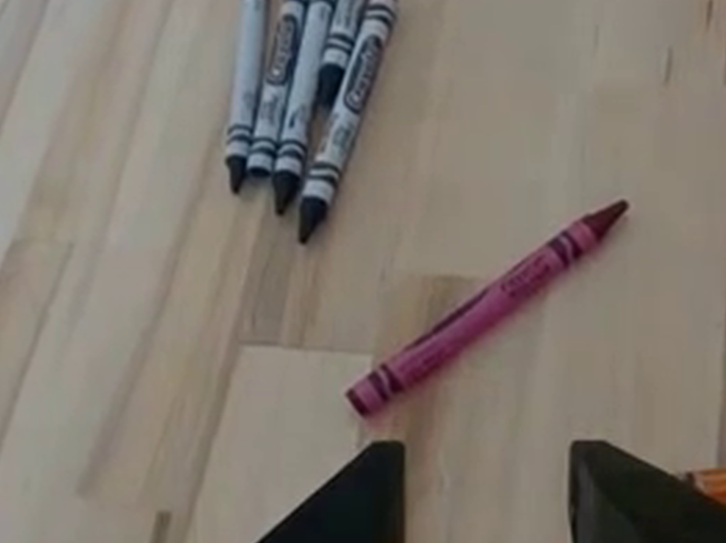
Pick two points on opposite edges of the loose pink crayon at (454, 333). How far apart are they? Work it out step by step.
True span ≈ 9.2 cm
Opposite edges: (353, 409), (627, 206)
Span in pixels = √((627 - 353)² + (409 - 206)²) = 341 px
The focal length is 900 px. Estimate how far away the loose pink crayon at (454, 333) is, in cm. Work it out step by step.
Distance = focal length × true span / span in pixels = 900 × 9.2 / 341 = 24.3 cm
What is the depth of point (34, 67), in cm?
33.1
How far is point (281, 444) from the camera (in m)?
0.25
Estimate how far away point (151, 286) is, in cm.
27.9
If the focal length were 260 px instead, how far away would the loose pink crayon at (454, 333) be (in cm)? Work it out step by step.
Distance = focal length × true span / span in pixels = 260 × 9.2 / 341 = 7.0 cm
